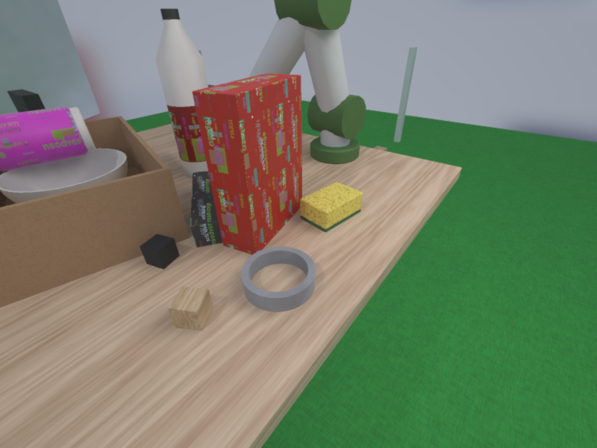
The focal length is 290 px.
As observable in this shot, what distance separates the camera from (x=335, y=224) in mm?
487

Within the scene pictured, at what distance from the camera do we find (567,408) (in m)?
1.041

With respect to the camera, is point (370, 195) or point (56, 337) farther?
point (370, 195)

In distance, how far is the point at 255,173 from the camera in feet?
1.233

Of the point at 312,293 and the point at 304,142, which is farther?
the point at 304,142

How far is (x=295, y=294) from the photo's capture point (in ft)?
1.104

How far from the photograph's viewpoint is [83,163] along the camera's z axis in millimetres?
608

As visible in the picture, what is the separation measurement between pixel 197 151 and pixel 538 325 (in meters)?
1.612

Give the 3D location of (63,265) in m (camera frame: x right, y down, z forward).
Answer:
(-0.306, 0.054, 0.379)

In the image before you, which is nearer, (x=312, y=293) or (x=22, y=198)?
(x=312, y=293)

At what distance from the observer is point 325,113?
26.45 inches

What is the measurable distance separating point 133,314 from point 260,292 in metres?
0.154

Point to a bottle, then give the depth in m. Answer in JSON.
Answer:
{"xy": [179, 86], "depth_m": 0.551}

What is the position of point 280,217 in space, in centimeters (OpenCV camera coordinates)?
(-2.9, -1.0, 47.6)

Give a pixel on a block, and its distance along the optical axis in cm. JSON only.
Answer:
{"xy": [160, 251], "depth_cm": 39.7}

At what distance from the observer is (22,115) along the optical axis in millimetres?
492

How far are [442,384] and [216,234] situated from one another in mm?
1128

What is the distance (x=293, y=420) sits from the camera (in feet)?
3.364

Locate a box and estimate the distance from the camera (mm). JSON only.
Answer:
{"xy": [204, 212], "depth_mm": 458}

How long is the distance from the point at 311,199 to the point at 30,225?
0.368 metres

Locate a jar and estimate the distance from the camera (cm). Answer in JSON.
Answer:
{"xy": [42, 137], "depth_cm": 49.7}
